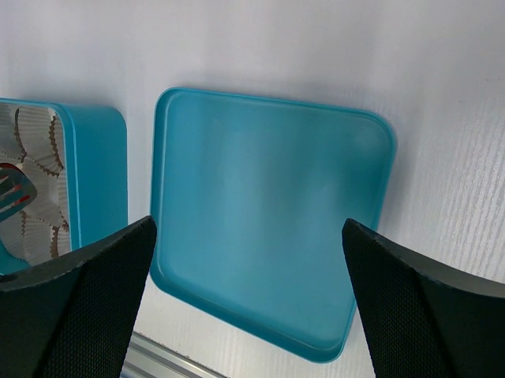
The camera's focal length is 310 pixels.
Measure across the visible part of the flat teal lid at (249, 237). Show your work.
Physical span ≈ 18.8 cm
Endpoints: (229, 323), (282, 100)
Span in pixels = √((282 - 229)² + (323 - 100)²) = 229 px
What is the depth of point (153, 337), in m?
0.321
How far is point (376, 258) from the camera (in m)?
0.109
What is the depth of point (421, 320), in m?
0.081
